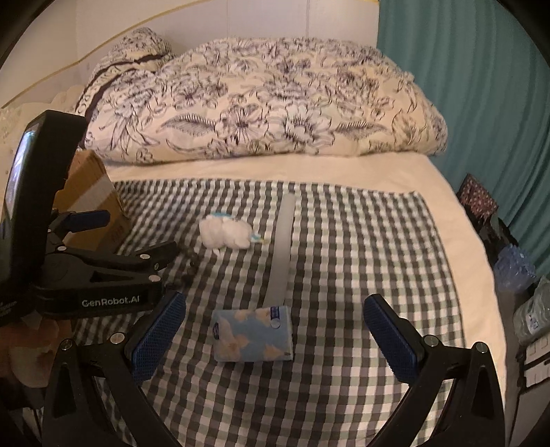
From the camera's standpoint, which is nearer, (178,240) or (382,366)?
(382,366)

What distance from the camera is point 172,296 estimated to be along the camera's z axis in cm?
9.5

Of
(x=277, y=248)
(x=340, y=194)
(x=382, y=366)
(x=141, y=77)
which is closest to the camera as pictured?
(x=382, y=366)

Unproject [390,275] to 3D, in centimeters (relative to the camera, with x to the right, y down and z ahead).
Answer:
(14.0, 6.2, 22.8)

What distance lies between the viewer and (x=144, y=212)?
33.4 cm

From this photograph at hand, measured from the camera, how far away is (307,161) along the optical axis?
0.420 meters

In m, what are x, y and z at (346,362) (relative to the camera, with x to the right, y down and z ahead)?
(0.070, 0.134, 0.168)

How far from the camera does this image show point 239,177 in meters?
0.385

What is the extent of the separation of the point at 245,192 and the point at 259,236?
100 millimetres

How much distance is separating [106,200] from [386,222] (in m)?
0.412

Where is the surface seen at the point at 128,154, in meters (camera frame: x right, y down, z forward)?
(-0.348, -0.168, 0.405)

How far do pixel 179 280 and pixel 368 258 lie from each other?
24.0 centimetres

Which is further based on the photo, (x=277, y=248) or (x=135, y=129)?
(x=135, y=129)

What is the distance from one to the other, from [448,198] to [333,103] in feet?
1.003

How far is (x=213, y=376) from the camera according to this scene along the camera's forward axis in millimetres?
163

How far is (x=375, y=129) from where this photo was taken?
39.1 cm

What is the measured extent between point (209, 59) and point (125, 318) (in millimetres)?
623

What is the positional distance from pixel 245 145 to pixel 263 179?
91 mm

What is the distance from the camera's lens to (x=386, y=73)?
406 mm

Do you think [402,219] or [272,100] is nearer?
[402,219]

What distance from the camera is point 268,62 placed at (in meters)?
0.486

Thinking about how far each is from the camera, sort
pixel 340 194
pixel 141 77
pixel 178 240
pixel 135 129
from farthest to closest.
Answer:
pixel 141 77, pixel 135 129, pixel 340 194, pixel 178 240

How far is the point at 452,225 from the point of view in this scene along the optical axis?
0.278m
